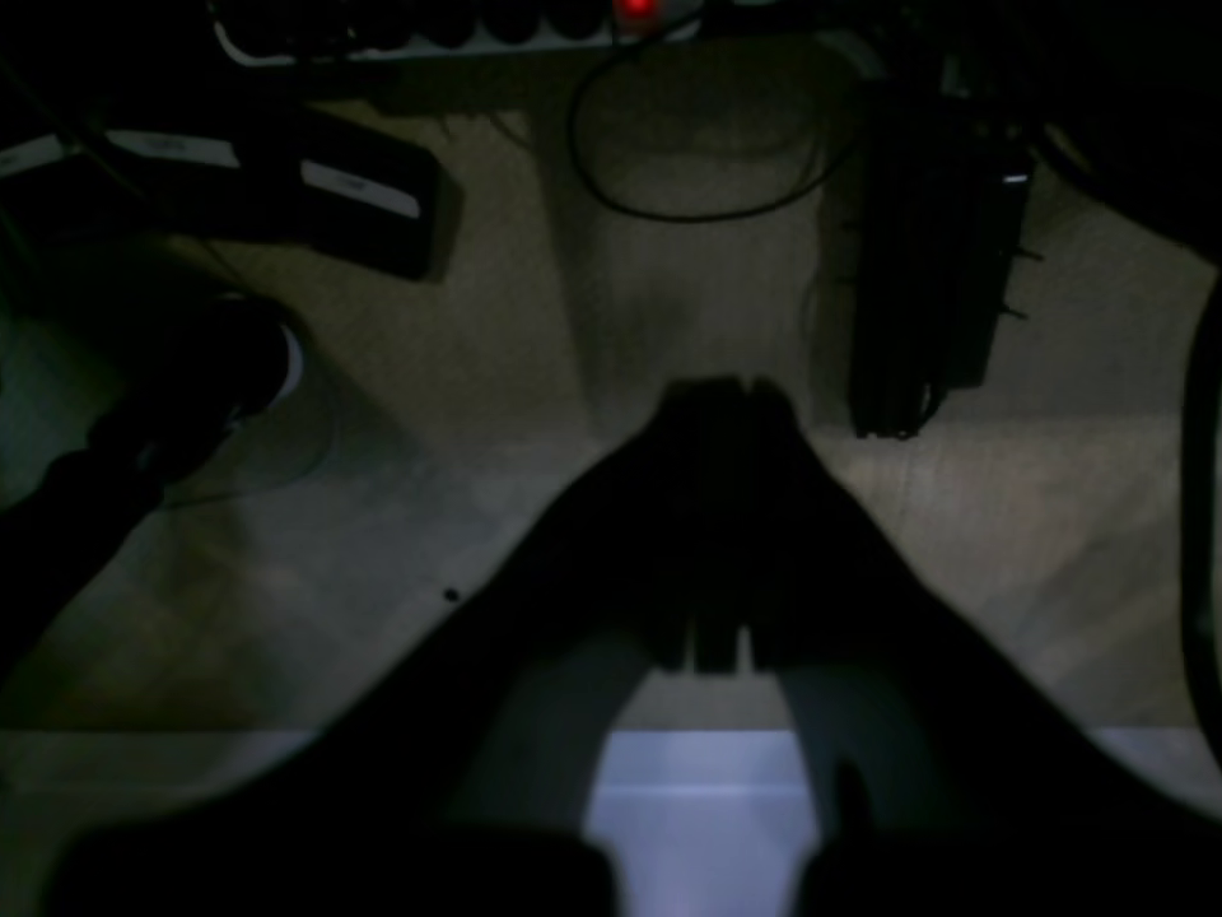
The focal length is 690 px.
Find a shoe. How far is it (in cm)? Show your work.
Location: (232, 367)
Endpoints: (133, 465), (285, 313)
Size in pixels = √((285 − 133)² + (465 − 313)²) = 215 px
Physical size ≈ 19.4 cm
Distance from the camera = focal length × physical size ÷ size in pixels = 690 × 19.4 ÷ 215 = 62.3 cm
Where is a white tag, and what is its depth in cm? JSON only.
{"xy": [322, 176], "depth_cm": 56.3}
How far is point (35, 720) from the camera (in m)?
1.290
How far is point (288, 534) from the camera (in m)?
0.925
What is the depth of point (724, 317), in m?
0.686
